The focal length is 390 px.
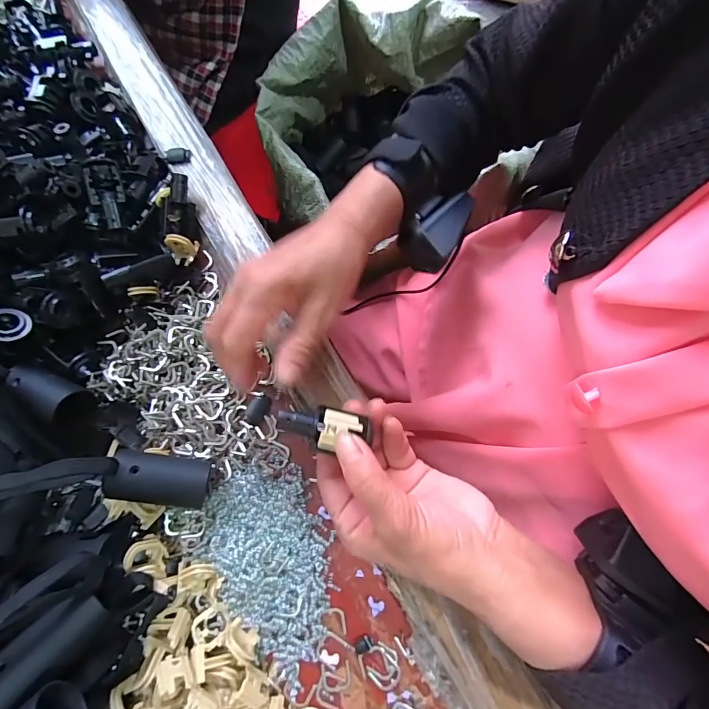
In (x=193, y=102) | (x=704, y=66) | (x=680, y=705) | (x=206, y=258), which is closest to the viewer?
(x=704, y=66)

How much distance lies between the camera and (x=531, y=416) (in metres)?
0.269

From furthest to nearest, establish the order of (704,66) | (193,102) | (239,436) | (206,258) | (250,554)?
(193,102) > (206,258) > (239,436) > (250,554) > (704,66)

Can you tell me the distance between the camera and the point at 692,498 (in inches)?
6.38

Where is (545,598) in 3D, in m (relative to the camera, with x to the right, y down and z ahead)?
(0.091, 0.117, 0.202)

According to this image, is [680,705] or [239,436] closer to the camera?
[680,705]

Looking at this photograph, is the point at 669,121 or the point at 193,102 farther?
the point at 193,102

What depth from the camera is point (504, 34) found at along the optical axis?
26.1 centimetres

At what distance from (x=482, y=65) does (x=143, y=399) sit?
33.9 centimetres

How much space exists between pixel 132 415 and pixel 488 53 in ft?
1.177

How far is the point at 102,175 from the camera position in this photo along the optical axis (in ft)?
0.976

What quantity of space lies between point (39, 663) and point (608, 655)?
280mm

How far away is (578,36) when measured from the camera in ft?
0.694

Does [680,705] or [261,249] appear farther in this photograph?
[261,249]

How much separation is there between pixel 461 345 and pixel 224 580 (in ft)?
0.826

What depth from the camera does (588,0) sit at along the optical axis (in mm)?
203

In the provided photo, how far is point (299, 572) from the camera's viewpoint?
27.3 centimetres

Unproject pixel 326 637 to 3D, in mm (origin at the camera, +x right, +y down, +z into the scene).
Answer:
(-21, 188, 270)

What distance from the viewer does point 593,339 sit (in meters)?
0.183

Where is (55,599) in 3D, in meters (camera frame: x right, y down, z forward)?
(-0.165, 0.133, 0.211)

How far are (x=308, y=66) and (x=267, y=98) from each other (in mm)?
83

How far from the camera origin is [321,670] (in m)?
0.265

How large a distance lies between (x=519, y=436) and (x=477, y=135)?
0.696ft
